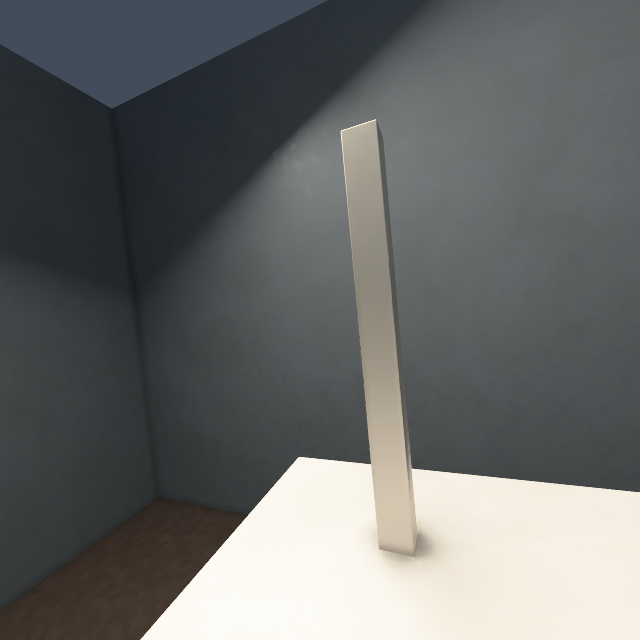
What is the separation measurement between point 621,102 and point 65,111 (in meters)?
2.457

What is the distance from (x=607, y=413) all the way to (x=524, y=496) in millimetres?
866

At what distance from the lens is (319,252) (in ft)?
4.626

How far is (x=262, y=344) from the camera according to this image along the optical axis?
156.1 cm

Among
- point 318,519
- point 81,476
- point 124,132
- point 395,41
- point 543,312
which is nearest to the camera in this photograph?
point 318,519

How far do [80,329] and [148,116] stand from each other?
1.266 metres

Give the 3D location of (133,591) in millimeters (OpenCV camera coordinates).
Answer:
(-786, 1144, 1263)

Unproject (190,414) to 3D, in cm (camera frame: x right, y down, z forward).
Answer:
(-76.9, 56.1, 178.0)

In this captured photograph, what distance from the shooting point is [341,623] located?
33.4 centimetres

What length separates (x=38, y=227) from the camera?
56.96 inches

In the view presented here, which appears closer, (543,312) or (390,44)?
(543,312)

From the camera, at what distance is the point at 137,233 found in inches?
72.08

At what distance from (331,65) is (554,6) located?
81.4 centimetres

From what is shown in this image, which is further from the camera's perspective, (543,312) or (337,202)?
(337,202)

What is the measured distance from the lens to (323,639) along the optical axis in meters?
0.320

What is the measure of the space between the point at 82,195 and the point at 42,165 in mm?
193

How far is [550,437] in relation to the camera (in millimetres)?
1127

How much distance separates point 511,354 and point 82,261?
212.0 centimetres

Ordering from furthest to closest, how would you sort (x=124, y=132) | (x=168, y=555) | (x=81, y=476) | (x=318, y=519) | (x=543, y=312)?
(x=124, y=132)
(x=81, y=476)
(x=168, y=555)
(x=543, y=312)
(x=318, y=519)

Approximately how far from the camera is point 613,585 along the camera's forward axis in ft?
1.139

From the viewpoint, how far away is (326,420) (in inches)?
57.45

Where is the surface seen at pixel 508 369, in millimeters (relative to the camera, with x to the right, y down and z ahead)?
(731, 192, 1161)

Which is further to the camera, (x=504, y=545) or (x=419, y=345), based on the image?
(x=419, y=345)
